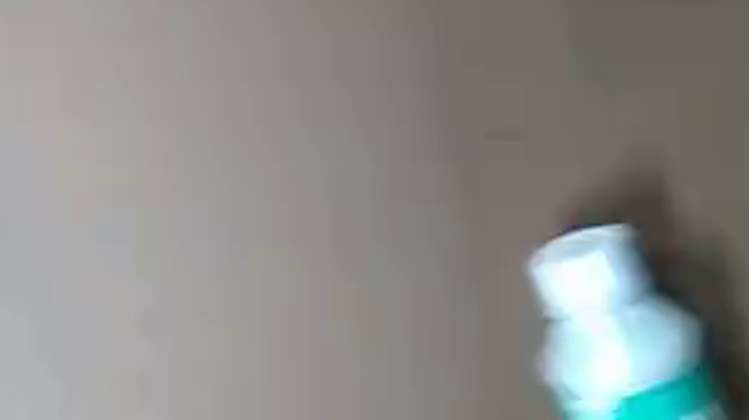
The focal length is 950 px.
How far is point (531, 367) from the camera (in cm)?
34.6
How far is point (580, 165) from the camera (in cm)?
32.5
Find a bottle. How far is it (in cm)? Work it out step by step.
Pixel: (627, 372)
Edge pixels: (563, 407), (703, 361)
Size in the image = sqrt((703 - 563)^2 + (407 - 361)^2) = 147 px
Actual size: about 4.6 cm
Distance from the camera = focal length * actual size / size in the image = 950 * 4.6 / 147 = 29.7 cm
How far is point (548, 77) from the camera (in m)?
0.32
